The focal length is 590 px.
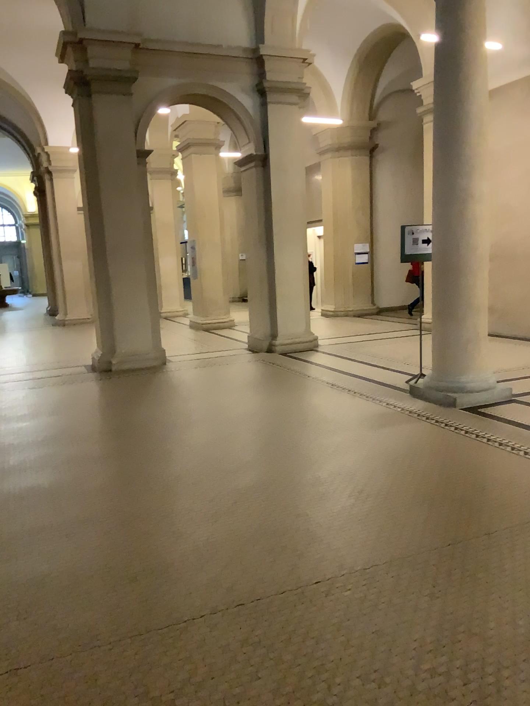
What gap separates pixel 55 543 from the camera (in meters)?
3.30

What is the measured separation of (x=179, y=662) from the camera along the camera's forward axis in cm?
226

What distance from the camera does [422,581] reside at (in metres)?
2.72

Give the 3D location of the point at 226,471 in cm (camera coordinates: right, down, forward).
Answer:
(-27, 91, 424)

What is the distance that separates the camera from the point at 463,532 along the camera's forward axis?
3.18 m

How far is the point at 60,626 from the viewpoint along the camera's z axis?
8.31 ft

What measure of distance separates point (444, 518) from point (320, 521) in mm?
708

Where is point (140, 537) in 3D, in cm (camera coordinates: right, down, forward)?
(-69, 108, 330)

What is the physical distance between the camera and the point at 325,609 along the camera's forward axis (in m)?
2.55

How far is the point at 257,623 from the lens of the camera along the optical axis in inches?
97.5

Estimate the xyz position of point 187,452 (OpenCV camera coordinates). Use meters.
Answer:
(-0.61, 0.85, 4.67)

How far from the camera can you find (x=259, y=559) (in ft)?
9.82

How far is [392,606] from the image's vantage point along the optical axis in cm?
255

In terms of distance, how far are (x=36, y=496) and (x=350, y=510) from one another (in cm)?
210

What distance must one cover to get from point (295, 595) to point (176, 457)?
2.08 m
